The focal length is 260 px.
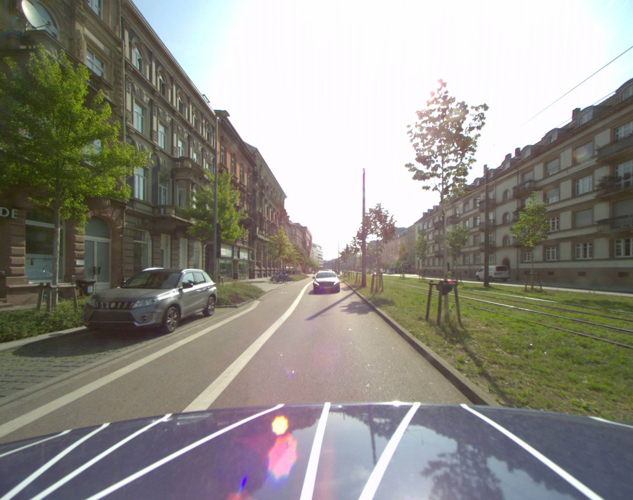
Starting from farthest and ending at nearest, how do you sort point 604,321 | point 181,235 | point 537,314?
point 181,235, point 537,314, point 604,321

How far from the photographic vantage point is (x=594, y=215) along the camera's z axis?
23.5 m

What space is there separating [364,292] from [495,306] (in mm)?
7340

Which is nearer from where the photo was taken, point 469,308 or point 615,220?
point 469,308

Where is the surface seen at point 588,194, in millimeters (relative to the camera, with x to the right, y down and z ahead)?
(25606, -5142, 24243)

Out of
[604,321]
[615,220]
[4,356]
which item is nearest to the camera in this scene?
[4,356]

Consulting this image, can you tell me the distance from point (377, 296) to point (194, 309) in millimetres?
9702

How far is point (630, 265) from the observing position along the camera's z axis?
66.4ft

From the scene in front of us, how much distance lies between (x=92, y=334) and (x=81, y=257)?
30.1 ft

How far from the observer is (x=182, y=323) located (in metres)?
7.28

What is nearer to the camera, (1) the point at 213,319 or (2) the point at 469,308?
(1) the point at 213,319

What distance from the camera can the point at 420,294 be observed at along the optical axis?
1576 centimetres

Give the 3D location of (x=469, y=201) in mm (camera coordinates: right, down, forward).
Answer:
(27194, -8367, 46524)

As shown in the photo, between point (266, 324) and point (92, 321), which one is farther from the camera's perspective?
point (266, 324)

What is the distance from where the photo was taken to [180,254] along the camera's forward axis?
21.1 m

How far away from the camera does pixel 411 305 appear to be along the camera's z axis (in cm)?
1128

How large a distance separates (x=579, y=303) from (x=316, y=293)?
1356 cm

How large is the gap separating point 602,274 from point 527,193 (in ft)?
43.0

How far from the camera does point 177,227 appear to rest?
19.9 m

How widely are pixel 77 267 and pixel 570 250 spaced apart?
1534 inches

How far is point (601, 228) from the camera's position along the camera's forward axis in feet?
74.4

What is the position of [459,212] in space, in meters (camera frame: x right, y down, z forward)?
(27.65, -7.12, 50.49)

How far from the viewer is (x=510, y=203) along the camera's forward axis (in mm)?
35426
